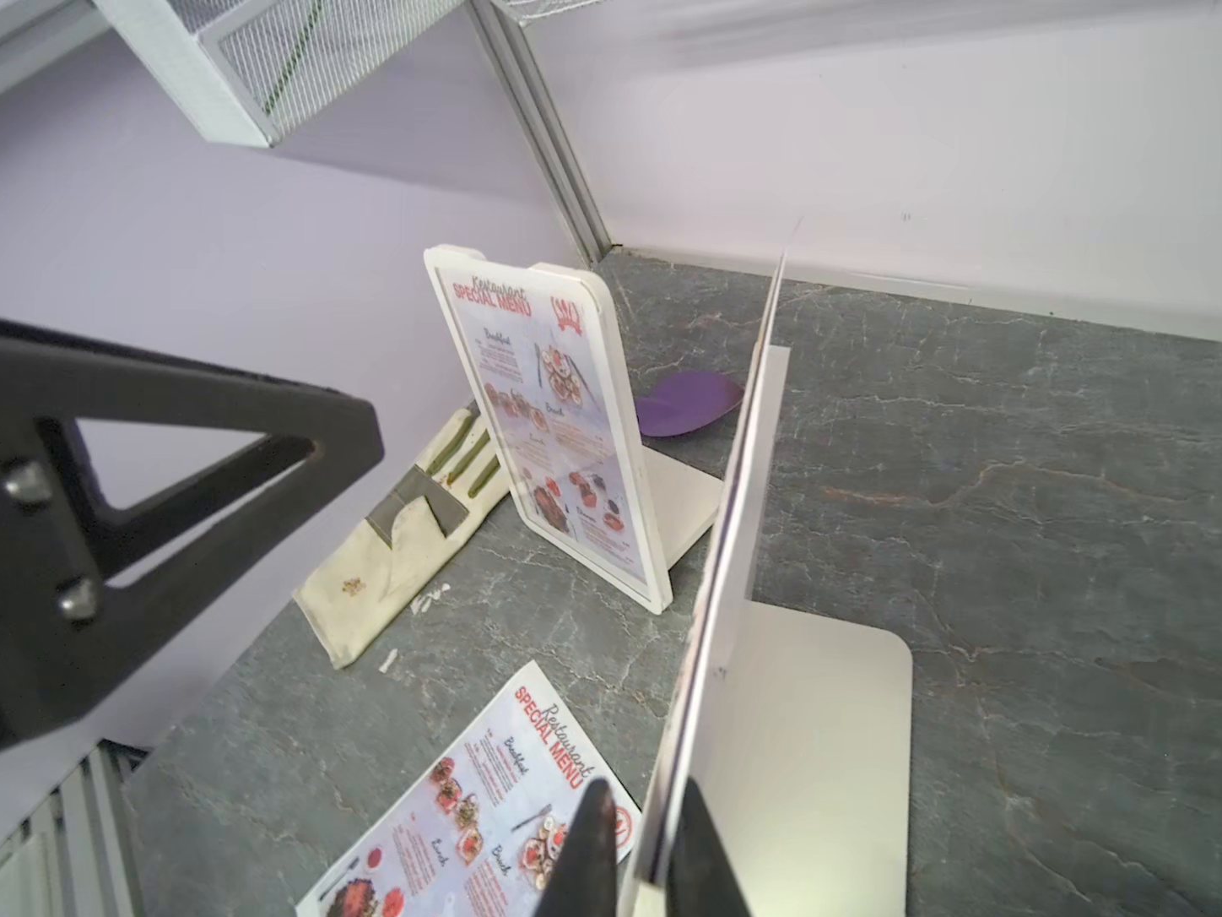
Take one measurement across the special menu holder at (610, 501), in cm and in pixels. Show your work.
True size: about 21.8 cm
Opposite edges: (474, 250), (668, 580)
Apparent size = sqrt((668 - 474)^2 + (580 - 250)^2) = 383 px
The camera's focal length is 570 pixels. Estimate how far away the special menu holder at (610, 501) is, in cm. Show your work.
Depth = focal length * true size / apparent size = 570 * 21.8 / 383 = 32.4 cm
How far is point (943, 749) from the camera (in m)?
0.29
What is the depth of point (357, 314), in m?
0.57
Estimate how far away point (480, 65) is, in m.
0.59
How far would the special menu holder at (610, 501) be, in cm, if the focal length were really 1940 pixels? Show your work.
Depth = focal length * true size / apparent size = 1940 * 21.8 / 383 = 110.4 cm
